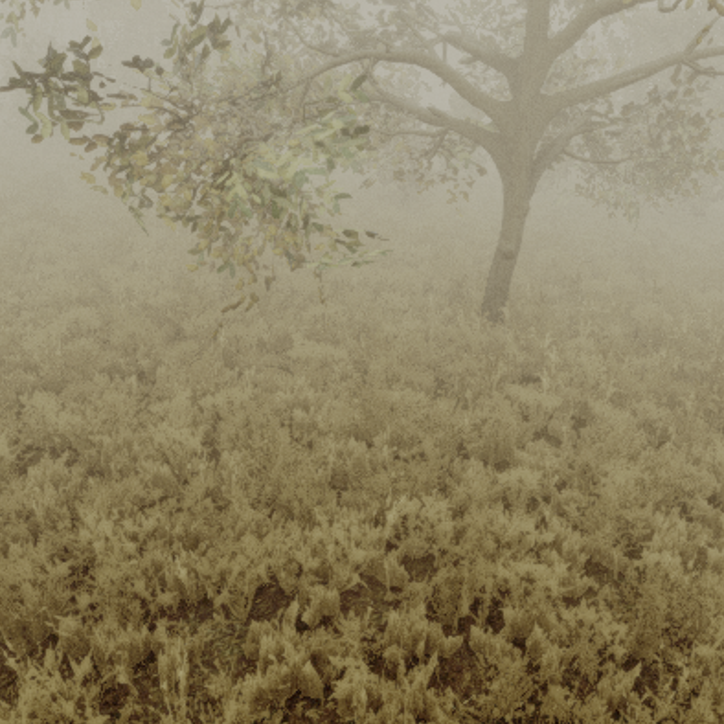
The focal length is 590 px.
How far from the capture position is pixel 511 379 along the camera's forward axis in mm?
8069

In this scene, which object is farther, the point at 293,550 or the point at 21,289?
the point at 21,289

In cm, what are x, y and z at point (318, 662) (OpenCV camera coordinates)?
(-26, 201, 414)

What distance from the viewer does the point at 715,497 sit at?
589 cm

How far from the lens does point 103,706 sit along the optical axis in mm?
4020

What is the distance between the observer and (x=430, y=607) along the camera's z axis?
467 cm

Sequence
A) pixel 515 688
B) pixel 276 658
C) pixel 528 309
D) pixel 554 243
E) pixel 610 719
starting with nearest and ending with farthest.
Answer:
pixel 610 719 → pixel 515 688 → pixel 276 658 → pixel 528 309 → pixel 554 243

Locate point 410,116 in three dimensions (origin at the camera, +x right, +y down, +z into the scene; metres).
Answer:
(0.78, -3.80, 8.83)

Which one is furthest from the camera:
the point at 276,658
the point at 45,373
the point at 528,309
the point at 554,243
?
the point at 554,243

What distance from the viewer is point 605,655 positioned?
401cm

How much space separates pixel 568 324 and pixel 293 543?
6.40m

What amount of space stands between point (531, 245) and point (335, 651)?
36.7 feet

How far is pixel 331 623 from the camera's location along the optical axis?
4.55m

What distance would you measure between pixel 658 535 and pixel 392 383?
10.6 feet

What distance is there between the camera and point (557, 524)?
511 cm

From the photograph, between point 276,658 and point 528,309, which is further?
point 528,309

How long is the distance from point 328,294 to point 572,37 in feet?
17.6

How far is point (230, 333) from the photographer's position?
8.10 m

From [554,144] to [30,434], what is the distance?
801 centimetres

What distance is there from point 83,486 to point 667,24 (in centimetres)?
1771

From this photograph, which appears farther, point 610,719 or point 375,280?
point 375,280

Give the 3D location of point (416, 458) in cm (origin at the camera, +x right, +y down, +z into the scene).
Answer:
(57, 95, 594)

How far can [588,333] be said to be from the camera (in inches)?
337
